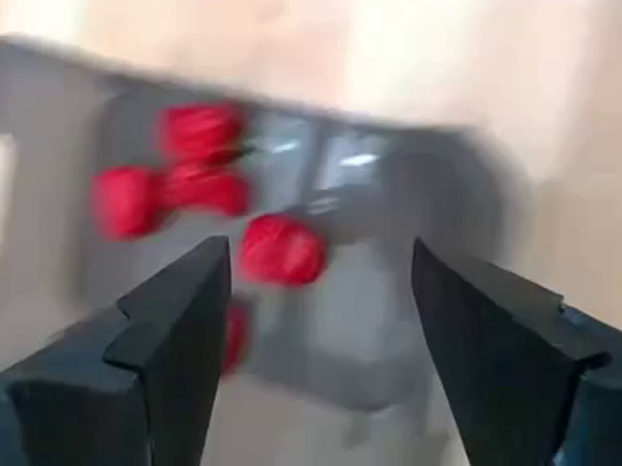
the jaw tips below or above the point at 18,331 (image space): above
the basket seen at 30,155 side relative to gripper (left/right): left
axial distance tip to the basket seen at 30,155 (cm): 16.2
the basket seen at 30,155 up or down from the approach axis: down
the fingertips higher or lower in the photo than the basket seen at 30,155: lower
